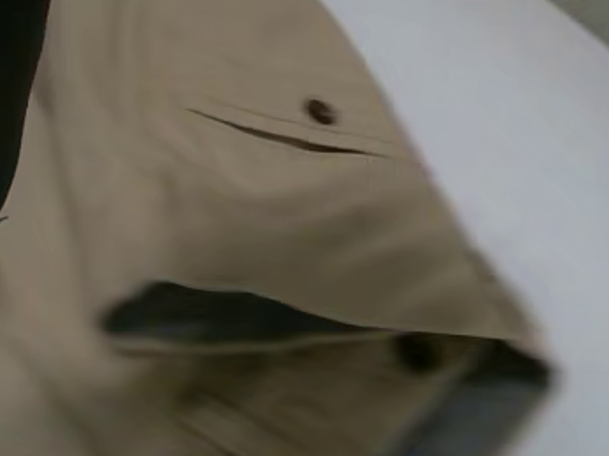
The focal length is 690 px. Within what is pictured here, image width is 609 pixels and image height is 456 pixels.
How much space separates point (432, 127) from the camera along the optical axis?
0.408 metres

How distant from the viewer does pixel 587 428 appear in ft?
0.932

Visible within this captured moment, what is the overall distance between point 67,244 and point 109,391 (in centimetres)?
6.1

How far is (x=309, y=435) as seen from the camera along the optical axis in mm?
235

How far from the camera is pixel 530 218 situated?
378 millimetres

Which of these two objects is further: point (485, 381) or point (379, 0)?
point (379, 0)

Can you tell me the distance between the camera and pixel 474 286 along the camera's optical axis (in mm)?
314

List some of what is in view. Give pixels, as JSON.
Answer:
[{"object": "khaki garment", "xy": [209, 193]}]

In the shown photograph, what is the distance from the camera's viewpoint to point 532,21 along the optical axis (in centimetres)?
61.8

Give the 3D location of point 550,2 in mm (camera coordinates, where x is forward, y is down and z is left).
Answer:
(684, -233, -254)

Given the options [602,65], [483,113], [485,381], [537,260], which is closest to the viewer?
[485,381]

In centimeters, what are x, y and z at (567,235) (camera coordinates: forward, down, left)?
(38.1, 0.4, -14.9)

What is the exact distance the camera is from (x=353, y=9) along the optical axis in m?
0.484

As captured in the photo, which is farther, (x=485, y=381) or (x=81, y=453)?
(x=485, y=381)

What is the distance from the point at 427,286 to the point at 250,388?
0.330 ft

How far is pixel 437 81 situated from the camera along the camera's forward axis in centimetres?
45.3

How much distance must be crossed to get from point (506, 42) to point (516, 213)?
232mm

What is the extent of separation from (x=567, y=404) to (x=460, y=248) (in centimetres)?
8.4
